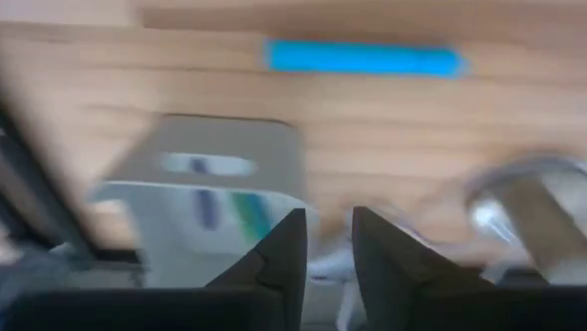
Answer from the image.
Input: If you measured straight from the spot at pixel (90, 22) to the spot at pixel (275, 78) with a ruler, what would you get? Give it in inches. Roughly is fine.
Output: 5 inches
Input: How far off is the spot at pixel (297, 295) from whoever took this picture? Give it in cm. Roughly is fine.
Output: 8 centimeters
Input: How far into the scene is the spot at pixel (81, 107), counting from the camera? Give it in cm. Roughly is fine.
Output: 25 centimeters
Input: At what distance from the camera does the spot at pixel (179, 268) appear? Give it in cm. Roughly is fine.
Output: 35 centimeters
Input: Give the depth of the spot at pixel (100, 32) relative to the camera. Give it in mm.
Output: 208 millimeters
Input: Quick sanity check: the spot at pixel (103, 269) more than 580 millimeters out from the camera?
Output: no
